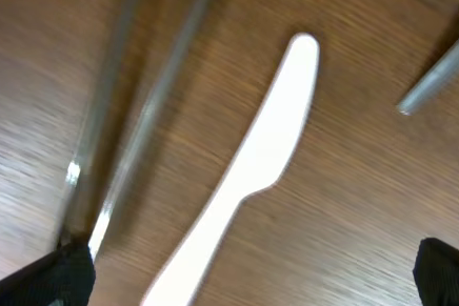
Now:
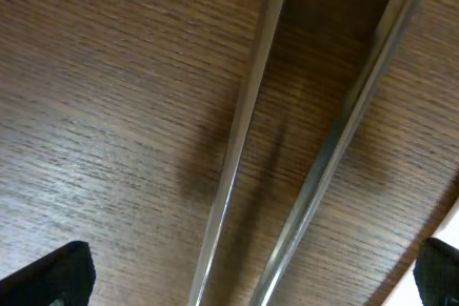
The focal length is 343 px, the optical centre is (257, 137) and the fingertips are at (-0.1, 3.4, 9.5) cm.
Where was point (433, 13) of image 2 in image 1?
[233, 7]
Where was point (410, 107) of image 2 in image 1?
[220, 66]
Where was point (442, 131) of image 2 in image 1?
[240, 83]
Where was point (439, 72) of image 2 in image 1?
[237, 43]
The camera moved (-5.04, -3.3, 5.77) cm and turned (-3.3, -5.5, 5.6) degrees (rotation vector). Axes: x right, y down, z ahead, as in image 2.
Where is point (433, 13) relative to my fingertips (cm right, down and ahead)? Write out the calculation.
Same point in image 1: (233, 7)
Lens distortion: small
With the camera's turn undone = (233, 7) rotated by (3.3, 5.5, -5.6) degrees = (252, -14)
Parallax in x = 252 - 433 = -181 px
Pixels from centre = 252 - 257 = -5 px
Depth = (focal length * move right - pixels from centre * move ahead) / parallax = (343 * (-5.04) - (-5) * 5.77) / (-181) = (-1728.72 - (-28.85)) / (-181) = -1699.87 / (-181) = 9.4 cm
Right of the camera = (x - centre x) * depth / focal length = (433 - 257) * 9.4 / 343 = 4.8 cm
Down from the camera = (y - centre y) * depth / focal length = (13 - 137) * 9.4 / 343 = -3.4 cm
Offset = (right, down, depth) - fingertips = (4.8, -3.4, 9.4) - (-0.1, 3.4, 9.5) = (4.9, -6.8, -0.1) cm
Would closing now pinch that exact spot? no
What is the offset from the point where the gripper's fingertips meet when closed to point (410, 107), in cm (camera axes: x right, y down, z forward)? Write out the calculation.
Same point in image 1: (220, 66)
Lens distortion: small
With the camera's turn undone = (220, 66) rotated by (3.3, 5.5, -5.6) degrees = (245, 48)
Parallax in x = 245 - 410 = -165 px
Pixels from centre = 245 - 257 = -12 px
Depth = (focal length * move right - pixels from centre * move ahead) / parallax = (343 * (-5.04) - (-12) * 5.77) / (-165) = (-1728.72 - (-69.24)) / (-165) = -1659.48 / (-165) = 10.1 cm
Right of the camera = (x - centre x) * depth / focal length = (410 - 257) * 10.1 / 343 = 4.5 cm
Down from the camera = (y - centre y) * depth / focal length = (107 - 137) * 10.1 / 343 = -0.9 cm
Offset = (right, down, depth) - fingertips = (4.5, -0.9, 10.1) - (-0.1, 3.4, 9.5) = (4.6, -4.3, 0.6) cm
Would closing now pinch that exact spot? no
